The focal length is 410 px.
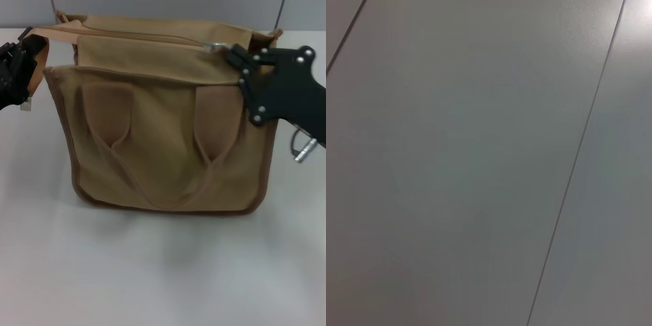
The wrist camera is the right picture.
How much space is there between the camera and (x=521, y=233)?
569 mm

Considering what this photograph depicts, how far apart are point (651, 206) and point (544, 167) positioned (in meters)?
0.339

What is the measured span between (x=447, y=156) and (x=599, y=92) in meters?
0.333

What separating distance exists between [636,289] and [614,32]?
468 millimetres

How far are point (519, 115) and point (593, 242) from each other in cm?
27.0

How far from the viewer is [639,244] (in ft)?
2.641

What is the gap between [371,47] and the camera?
411 millimetres

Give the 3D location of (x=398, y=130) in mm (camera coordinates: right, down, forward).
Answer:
(-95, -35, 430)

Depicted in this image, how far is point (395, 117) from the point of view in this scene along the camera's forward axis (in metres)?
0.428

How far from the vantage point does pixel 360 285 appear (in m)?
0.406

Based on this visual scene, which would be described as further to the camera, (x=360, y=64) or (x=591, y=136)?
(x=591, y=136)

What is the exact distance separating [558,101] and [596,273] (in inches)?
11.70

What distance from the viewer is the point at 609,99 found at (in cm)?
71.7

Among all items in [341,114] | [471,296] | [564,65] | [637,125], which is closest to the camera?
[341,114]

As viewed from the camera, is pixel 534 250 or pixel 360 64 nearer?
pixel 360 64

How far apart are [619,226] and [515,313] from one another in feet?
0.948

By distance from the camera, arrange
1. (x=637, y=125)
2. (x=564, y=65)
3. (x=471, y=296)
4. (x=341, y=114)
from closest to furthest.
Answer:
(x=341, y=114), (x=471, y=296), (x=564, y=65), (x=637, y=125)

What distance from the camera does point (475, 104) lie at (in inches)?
19.89

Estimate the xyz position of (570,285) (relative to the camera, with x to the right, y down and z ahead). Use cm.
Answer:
(12.5, 19.0, 65.2)

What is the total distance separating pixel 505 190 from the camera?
1.791 feet

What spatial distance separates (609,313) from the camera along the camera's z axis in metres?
0.734

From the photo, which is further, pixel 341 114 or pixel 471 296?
pixel 471 296

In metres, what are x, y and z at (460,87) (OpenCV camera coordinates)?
(-0.033, -0.090, 0.489)
